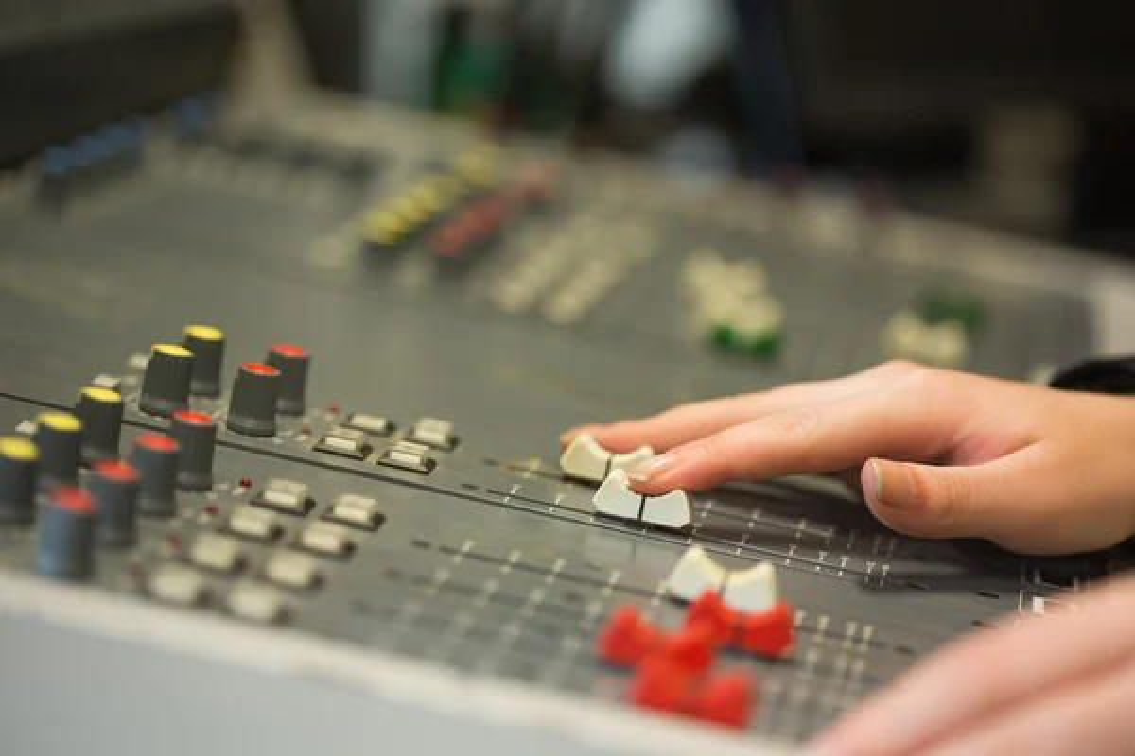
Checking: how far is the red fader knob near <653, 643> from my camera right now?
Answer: 0.526 m
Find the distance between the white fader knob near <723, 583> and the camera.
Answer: 0.561 m
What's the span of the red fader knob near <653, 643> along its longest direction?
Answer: 0.024 m
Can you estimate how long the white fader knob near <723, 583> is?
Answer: 0.024 m
